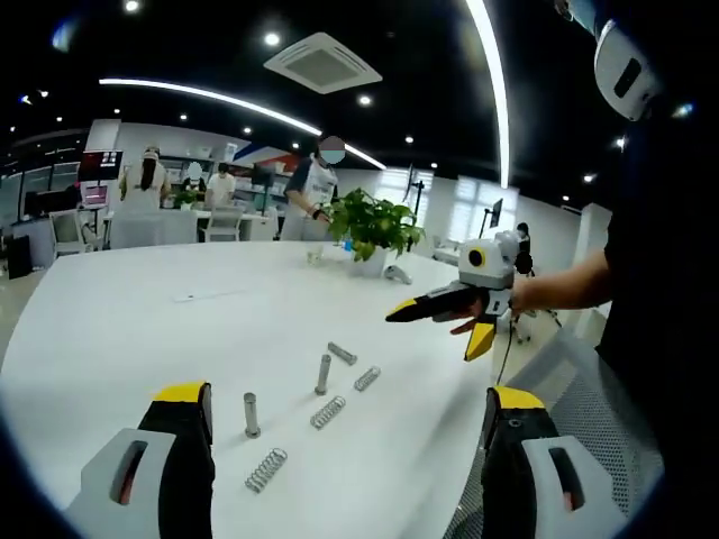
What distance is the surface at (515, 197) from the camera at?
397.0 cm
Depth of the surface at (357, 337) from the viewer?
45.0 cm
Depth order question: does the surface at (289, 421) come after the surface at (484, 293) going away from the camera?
no
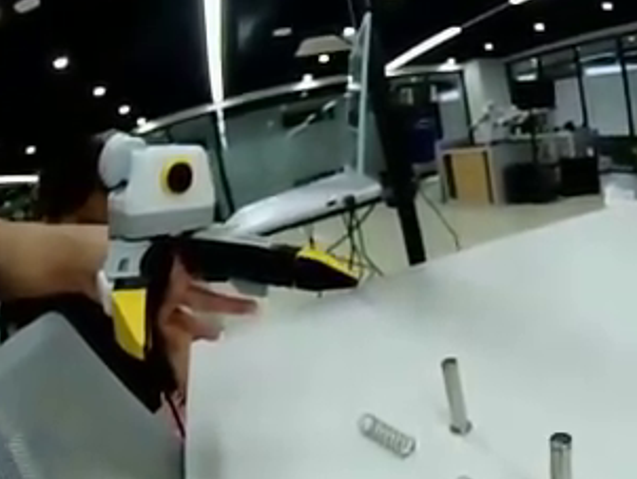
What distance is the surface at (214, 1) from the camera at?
382.6 cm
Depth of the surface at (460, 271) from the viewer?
66.3 cm
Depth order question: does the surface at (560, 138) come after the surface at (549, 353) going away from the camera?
yes
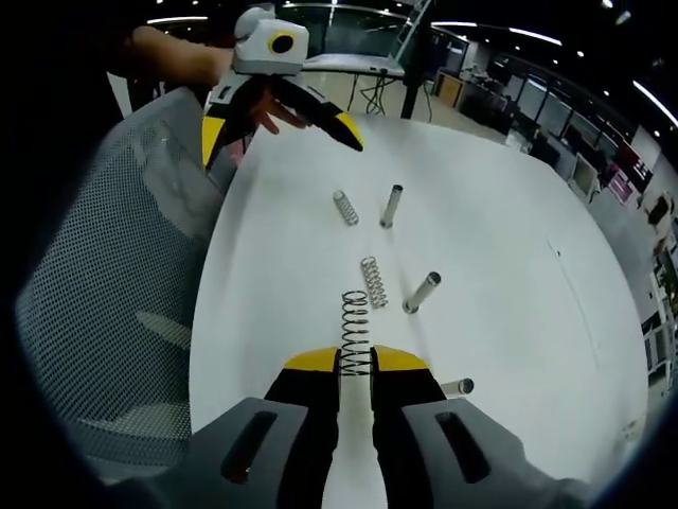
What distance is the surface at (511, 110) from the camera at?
319.6 cm
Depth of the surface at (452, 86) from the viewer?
358.4 cm
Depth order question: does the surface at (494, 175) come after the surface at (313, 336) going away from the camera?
yes
